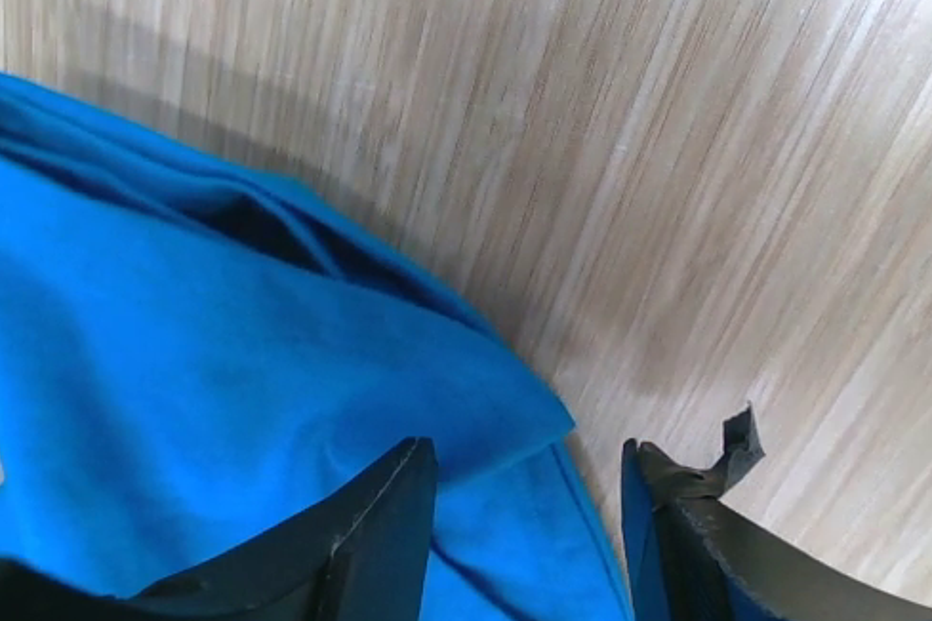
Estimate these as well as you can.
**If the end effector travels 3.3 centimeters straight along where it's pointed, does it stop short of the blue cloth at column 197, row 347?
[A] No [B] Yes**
A

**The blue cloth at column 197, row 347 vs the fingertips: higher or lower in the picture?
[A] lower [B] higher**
B

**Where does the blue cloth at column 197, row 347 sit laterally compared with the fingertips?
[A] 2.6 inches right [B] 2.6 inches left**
B

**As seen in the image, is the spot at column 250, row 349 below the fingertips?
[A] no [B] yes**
A

